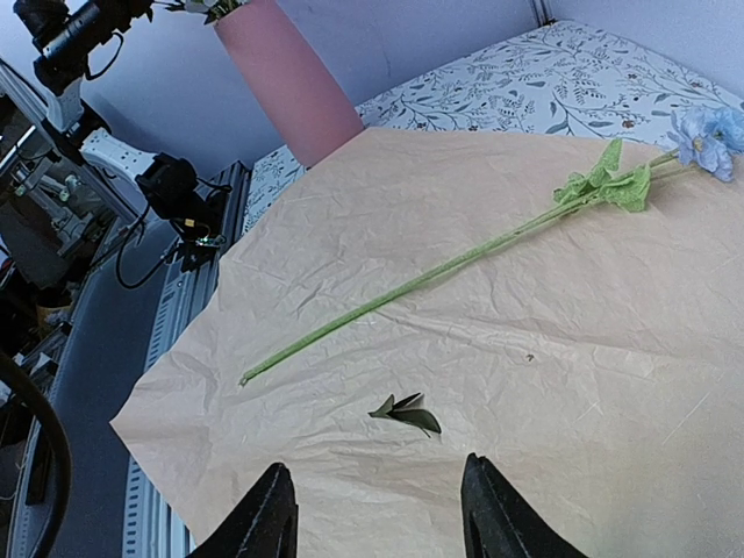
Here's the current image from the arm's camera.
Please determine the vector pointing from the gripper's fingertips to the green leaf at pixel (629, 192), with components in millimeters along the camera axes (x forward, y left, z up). (196, -219, 125)
